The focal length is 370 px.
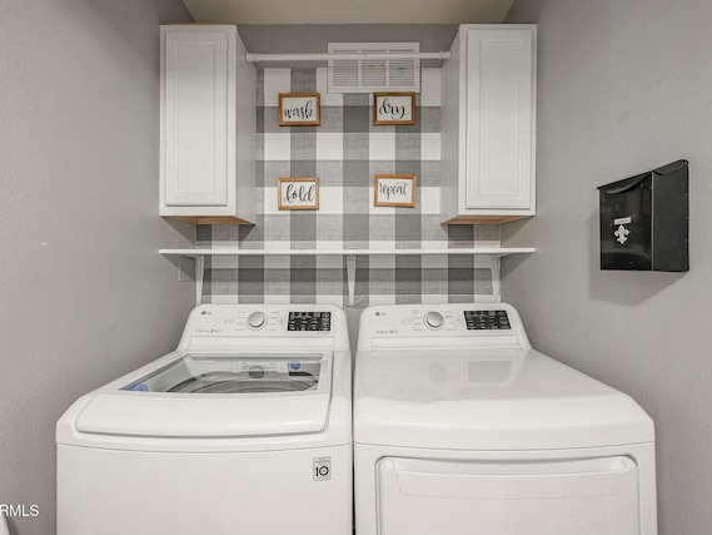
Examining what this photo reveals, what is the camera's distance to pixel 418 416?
88cm

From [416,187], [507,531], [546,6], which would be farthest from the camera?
[416,187]

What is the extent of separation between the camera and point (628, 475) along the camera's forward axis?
0.85 meters

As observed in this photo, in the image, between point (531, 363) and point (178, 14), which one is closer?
point (531, 363)

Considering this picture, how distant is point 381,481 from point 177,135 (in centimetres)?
151

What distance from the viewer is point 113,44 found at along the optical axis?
1247 millimetres

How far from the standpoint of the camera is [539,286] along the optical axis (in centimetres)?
155

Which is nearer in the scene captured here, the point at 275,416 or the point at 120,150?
the point at 275,416

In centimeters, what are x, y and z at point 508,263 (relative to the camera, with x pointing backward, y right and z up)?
(-187, 77, 2)

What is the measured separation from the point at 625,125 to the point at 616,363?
689mm

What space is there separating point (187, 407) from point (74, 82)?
1004 millimetres

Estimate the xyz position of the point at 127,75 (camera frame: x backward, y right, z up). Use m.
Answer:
(-1.32, -0.84, 0.70)

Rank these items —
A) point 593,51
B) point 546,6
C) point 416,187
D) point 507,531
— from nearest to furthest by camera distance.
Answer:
point 507,531 < point 593,51 < point 546,6 < point 416,187

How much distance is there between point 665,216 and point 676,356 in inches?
13.3

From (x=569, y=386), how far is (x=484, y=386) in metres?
0.23

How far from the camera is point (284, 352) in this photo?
1.48 metres

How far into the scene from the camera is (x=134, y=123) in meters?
1.37

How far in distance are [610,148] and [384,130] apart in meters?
1.07

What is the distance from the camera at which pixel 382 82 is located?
6.18ft

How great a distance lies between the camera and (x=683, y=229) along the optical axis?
85cm

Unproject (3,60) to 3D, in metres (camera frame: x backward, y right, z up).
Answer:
(-0.85, -0.84, 0.49)

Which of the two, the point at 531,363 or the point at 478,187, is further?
the point at 478,187

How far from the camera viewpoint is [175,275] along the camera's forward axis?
1694 millimetres
